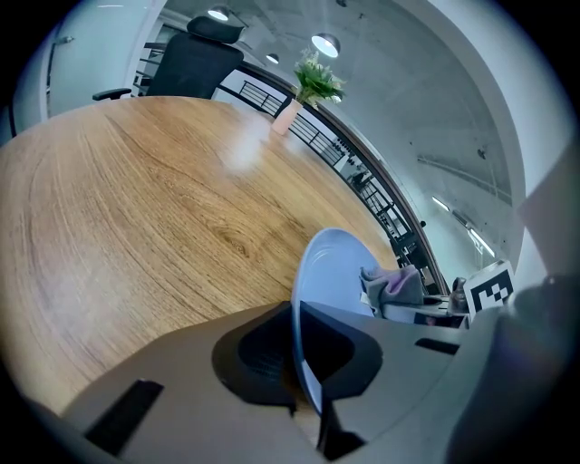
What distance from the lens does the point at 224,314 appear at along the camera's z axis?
0.276ft

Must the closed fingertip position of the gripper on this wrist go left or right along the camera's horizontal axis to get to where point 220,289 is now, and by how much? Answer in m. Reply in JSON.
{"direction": "left", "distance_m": 0.059}

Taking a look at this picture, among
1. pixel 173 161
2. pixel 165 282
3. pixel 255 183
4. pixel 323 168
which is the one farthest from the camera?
pixel 323 168

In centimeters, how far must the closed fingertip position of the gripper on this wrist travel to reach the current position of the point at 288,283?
2.6

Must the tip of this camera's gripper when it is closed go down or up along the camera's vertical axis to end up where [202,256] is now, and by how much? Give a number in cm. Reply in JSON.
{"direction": "up", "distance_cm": 3.7}

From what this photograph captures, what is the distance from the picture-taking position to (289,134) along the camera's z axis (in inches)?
21.30

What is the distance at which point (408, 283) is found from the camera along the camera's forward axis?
0.536 feet

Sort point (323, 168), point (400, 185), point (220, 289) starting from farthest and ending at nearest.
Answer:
point (400, 185)
point (323, 168)
point (220, 289)

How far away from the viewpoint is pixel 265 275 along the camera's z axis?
12.3 centimetres

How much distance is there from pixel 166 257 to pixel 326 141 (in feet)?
18.228

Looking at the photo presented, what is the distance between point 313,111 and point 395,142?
5134mm

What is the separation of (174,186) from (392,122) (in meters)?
5.811

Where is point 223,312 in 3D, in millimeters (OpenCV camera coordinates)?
(-47, 56, 84)

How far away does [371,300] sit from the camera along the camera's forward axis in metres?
0.191

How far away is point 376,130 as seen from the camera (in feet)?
11.557

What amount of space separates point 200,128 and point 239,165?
11.2 centimetres

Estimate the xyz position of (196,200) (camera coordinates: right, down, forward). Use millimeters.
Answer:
(-90, -32, 115)

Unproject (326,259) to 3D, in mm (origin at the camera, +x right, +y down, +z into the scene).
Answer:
(48, 33, 172)

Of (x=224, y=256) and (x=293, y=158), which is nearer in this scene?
(x=224, y=256)

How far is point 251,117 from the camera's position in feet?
1.219

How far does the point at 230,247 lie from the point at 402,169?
612.3 cm

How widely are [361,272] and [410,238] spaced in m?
1.046

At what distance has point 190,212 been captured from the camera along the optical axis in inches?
4.16

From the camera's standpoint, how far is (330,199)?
35.2cm

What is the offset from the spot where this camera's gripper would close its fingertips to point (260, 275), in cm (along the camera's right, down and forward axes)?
(-3.4, -1.7, 1.0)

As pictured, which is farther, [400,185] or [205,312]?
[400,185]

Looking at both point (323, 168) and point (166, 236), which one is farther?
point (323, 168)
